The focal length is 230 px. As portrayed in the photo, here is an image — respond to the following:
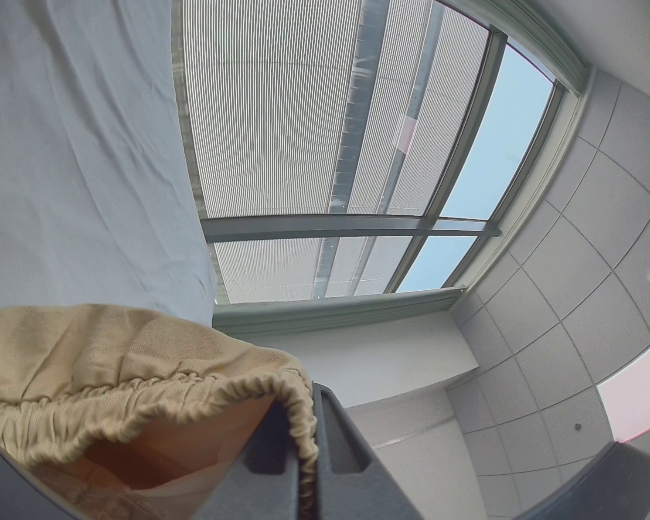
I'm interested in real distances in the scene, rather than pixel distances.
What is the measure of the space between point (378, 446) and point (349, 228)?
2412 millimetres

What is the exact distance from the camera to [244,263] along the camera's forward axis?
4.868ft

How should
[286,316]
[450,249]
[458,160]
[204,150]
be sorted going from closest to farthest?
1. [204,150]
2. [458,160]
3. [286,316]
4. [450,249]

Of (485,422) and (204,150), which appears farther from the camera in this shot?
(485,422)

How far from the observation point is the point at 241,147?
41.54 inches

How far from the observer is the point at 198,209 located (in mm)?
1227

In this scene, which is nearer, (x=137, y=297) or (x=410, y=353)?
(x=137, y=297)

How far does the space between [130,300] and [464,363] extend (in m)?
2.92

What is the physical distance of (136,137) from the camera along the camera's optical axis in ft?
1.43

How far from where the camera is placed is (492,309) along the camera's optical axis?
207.9 centimetres

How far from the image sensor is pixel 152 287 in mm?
544

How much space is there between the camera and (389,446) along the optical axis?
208.2cm

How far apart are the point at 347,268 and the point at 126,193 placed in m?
1.56

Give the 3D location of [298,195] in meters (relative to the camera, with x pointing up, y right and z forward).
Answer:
(0.402, -0.161, 1.365)

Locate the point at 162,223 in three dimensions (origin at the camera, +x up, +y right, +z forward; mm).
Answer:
(127, -539, 636)

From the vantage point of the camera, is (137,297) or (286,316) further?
(286,316)

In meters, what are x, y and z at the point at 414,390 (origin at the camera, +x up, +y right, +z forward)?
(-1.261, 0.904, 1.943)

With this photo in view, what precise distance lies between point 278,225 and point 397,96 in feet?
3.35

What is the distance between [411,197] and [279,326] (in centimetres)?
150.2

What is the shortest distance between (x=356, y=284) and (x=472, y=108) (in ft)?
5.25

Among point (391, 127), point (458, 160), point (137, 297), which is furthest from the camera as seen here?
point (458, 160)

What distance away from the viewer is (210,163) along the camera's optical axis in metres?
1.06

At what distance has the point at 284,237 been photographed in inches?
54.91
